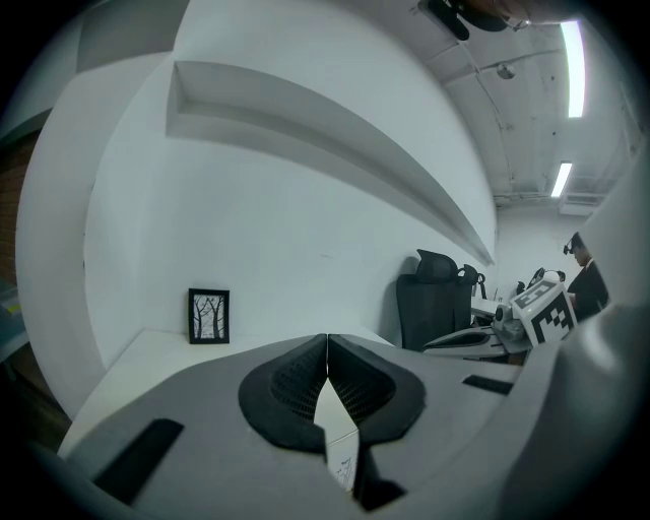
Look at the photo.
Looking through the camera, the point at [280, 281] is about 467 millimeters away.
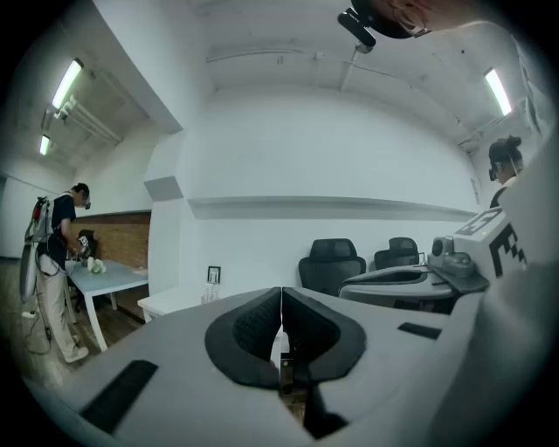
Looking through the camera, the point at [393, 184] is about 1025 millimeters away.
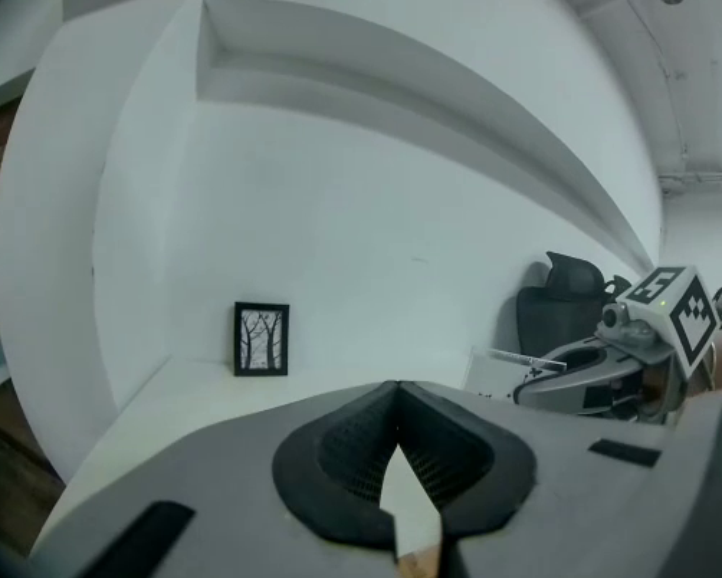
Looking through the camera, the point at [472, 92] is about 376 millimeters away.
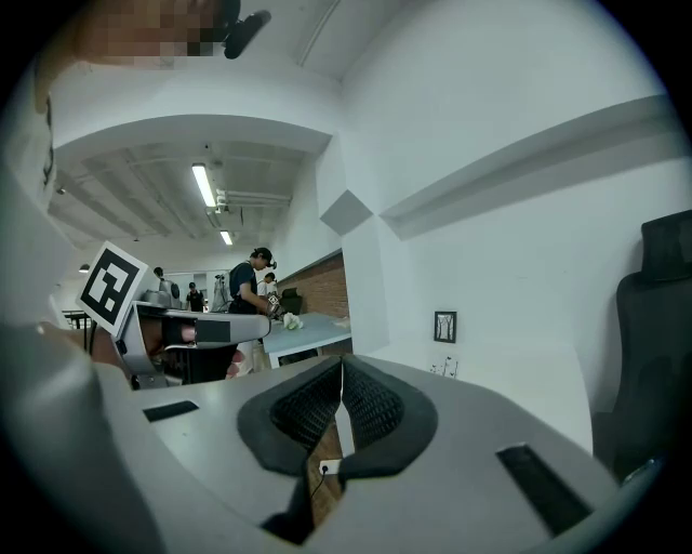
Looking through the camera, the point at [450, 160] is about 509 millimeters away.
